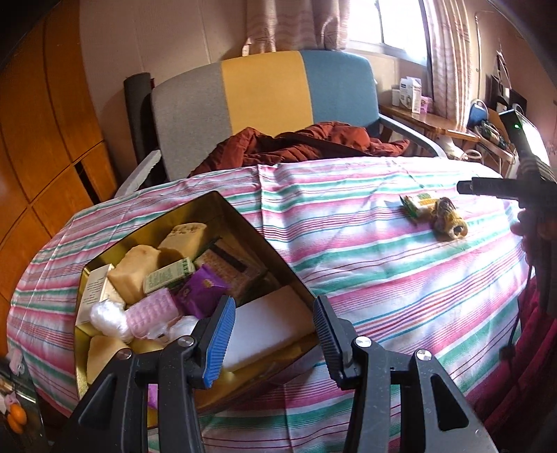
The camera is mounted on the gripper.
how much farther the rust-red jacket seen at 306,143 is than point 265,311: 372 mm
the striped tablecloth seen at 348,279 observed depth: 242 mm
the chair seen at 265,94 depth: 802 mm
the open gold tin seen at 157,227 depth value: 308 mm
nearest to cam (point 379,247|point 198,168): point 379,247
real distance the rust-red jacket seen at 306,143 to the open gold tin seen at 157,227: 471 mm
